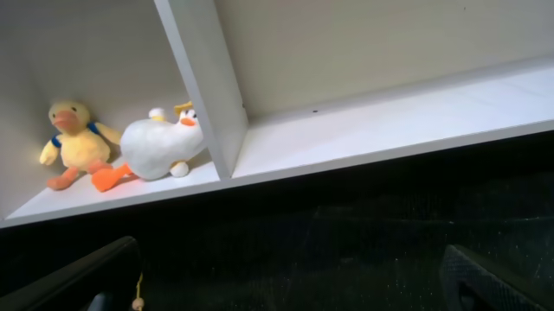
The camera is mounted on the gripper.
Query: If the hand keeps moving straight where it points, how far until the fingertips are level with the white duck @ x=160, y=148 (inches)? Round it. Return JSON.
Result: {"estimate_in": 9}
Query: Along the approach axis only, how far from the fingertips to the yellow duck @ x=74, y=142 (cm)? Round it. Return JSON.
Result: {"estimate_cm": 30}
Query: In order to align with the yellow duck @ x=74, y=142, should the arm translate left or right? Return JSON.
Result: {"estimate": "left"}
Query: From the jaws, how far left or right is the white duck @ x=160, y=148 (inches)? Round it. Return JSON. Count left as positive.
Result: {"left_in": 6}
